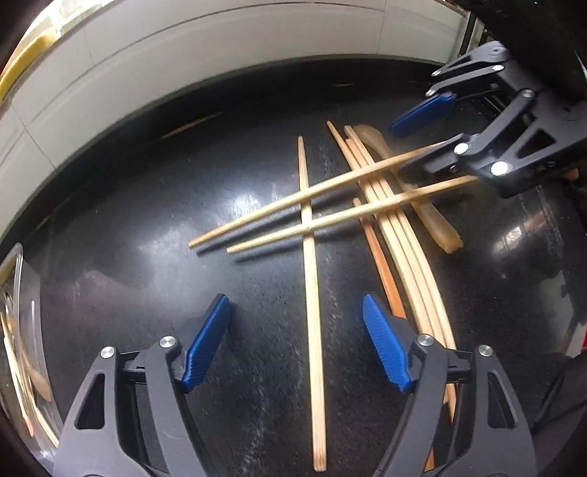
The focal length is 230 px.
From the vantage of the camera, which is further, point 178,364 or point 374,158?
point 374,158

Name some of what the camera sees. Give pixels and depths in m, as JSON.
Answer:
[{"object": "single pale chopstick", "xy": [312, 294], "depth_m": 0.124}, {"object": "white curved wall", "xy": [220, 55], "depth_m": 0.162}, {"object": "black tabletop", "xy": [147, 220], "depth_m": 0.149}]

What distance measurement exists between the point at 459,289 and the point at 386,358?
0.287ft

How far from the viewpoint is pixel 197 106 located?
18.9 cm

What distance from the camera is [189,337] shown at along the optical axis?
77 millimetres

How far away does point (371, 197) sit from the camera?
0.147 meters

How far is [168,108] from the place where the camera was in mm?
173

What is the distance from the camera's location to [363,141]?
0.585 ft

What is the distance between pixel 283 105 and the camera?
0.210m

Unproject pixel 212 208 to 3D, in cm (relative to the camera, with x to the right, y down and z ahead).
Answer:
(-5.8, -2.2, 15.2)

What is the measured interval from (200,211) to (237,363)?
10.5 centimetres

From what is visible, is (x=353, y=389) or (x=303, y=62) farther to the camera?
(x=303, y=62)

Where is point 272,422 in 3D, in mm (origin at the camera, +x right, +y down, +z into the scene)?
(-12, 99, 91)

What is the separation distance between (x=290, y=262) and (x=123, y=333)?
0.415 feet

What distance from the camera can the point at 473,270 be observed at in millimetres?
127

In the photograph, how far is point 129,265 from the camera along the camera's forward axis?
5.22 inches

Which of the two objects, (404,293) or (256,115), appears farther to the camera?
(256,115)

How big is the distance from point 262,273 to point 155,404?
95mm
